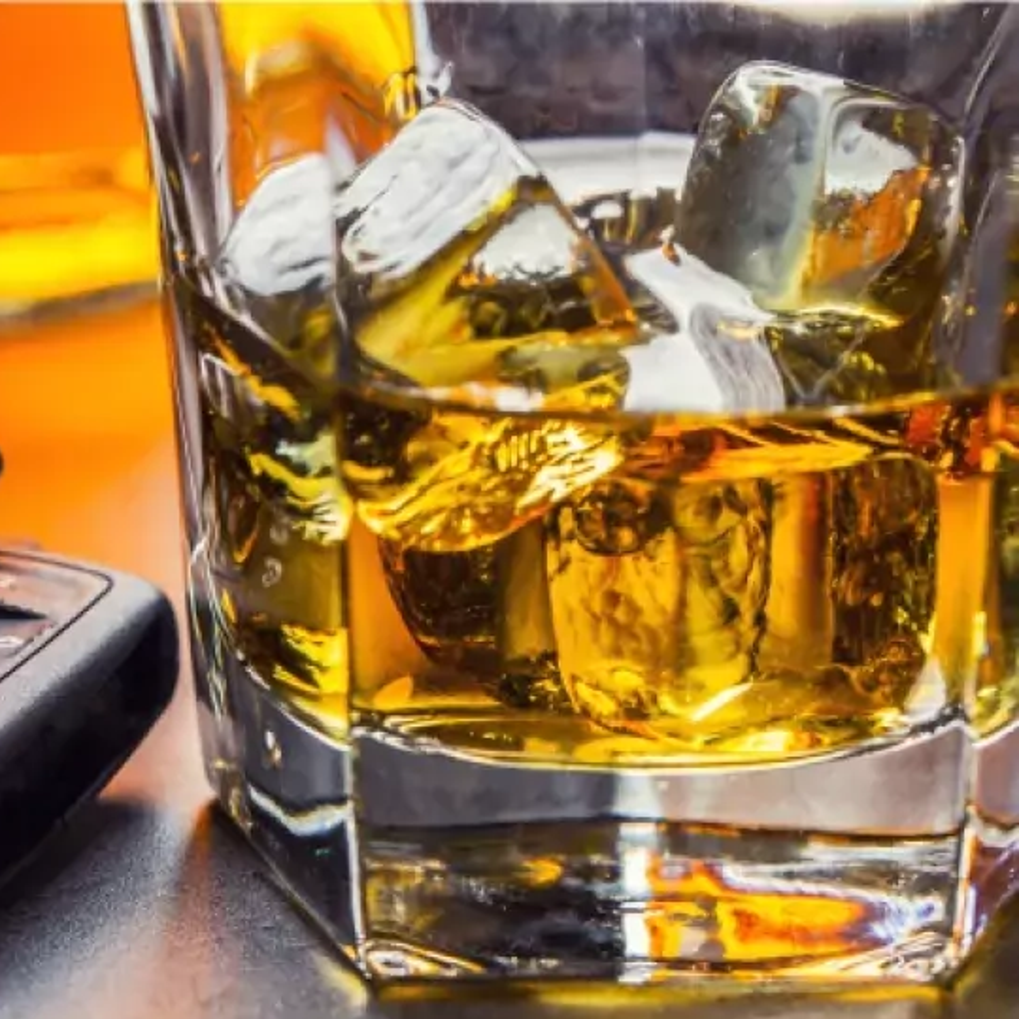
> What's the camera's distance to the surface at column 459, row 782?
421 millimetres
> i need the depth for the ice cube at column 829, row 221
443 millimetres
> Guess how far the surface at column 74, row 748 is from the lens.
452 millimetres
